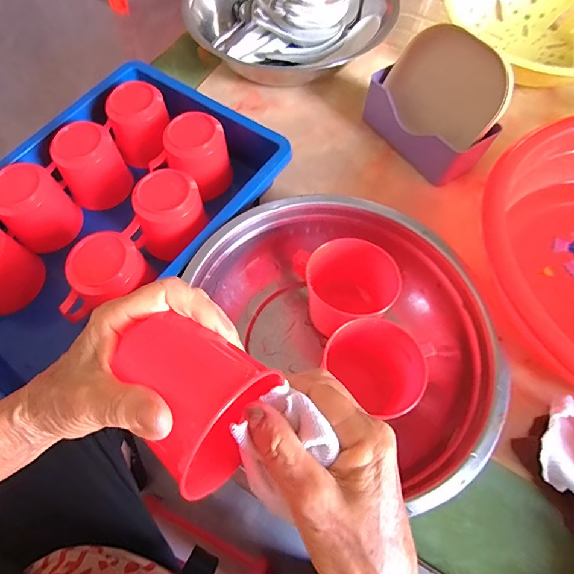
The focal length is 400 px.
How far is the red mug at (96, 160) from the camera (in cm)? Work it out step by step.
Opposite edges: (67, 124), (115, 206)
True size ≈ 10.7 cm
Size in the image = √((115 − 67)² + (206 − 124)²) = 95 px
Distance from the camera = focal length × true size / size in the image = 400 × 10.7 / 95 = 45.1 cm
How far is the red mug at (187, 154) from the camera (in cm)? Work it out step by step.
Opposite edges: (162, 134), (233, 175)
True size ≈ 9.0 cm
Size in the image = √((233 − 162)² + (175 − 134)²) = 82 px
Distance from the camera = focal length × true size / size in the image = 400 × 9.0 / 82 = 43.9 cm
